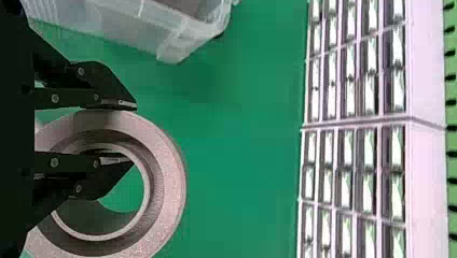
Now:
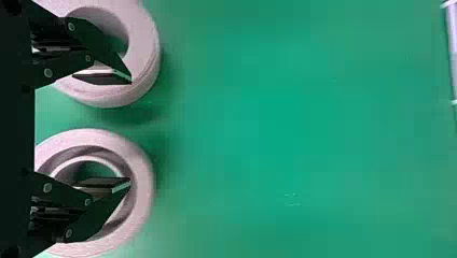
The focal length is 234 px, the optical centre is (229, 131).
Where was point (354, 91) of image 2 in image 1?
[221, 188]
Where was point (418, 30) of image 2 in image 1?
[279, 146]
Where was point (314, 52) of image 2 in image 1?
[194, 156]
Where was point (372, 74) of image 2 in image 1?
[238, 176]
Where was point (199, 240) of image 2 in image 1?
out of view
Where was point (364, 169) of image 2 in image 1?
[218, 248]
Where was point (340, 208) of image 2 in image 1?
out of view
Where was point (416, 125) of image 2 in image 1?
[266, 215]
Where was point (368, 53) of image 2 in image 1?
[238, 160]
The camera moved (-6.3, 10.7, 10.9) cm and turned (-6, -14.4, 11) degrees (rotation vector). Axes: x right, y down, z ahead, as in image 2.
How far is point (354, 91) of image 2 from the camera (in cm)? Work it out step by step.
Match in image 1: (221, 188)
Lens distortion: small
With the camera's turn undone = (221, 188) rotated by (6, 14.4, -11) degrees = (289, 159)
Parallax in y = 159 - 91 = 68 px
Pixels from centre = 159 - 131 = 28 px
Depth = (focal length * move down - pixels from centre * move ahead) / parallax = (234 * 10.7 - 28 * 10.9) / 68 = (2503.8 - 305.2) / 68 = 2198.6 / 68 = 32.3 cm
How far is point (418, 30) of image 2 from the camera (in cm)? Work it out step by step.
Match in image 1: (279, 146)
Lens distortion: small
With the camera's turn undone = (279, 146) rotated by (6, 14.4, -11) degrees = (345, 105)
Parallax in y = 105 - 30 = 75 px
Pixels from centre = 105 - 131 = -26 px
Depth = (focal length * move down - pixels from centre * move ahead) / parallax = (234 * 10.7 - (-26) * 10.9) / 75 = (2503.8 - (-283.4)) / 75 = 2787.2 / 75 = 37.2 cm
